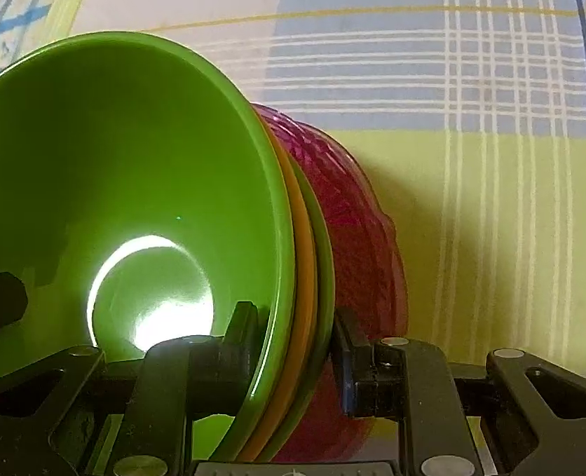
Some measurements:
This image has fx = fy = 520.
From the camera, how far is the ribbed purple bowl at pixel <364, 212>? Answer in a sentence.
Looking through the camera, the ribbed purple bowl at pixel <364, 212> is about 20.1 cm away.

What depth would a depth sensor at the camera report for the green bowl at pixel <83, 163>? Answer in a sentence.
Relative to the camera, the green bowl at pixel <83, 163> sits at a depth of 17.6 cm.

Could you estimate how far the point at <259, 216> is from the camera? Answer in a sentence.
From the lens, the point at <259, 216> is about 15.3 cm away.

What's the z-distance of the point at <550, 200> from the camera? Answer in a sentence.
In camera coordinates, the point at <550, 200> has a depth of 22.6 cm.

